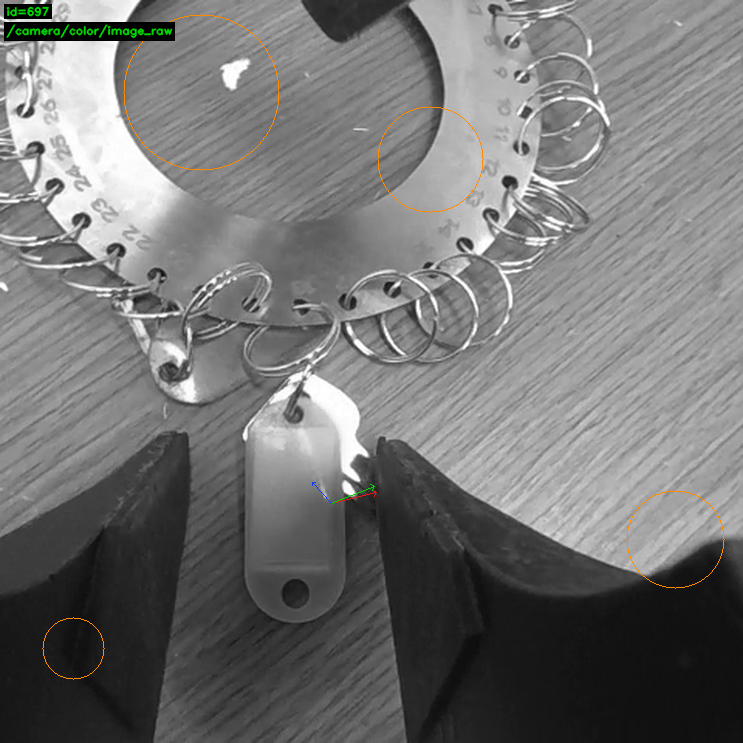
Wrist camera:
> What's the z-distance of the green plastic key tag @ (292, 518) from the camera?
~0.145m
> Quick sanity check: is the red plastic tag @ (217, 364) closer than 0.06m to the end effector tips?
Yes
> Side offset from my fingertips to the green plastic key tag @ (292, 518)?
Right by 0.003m
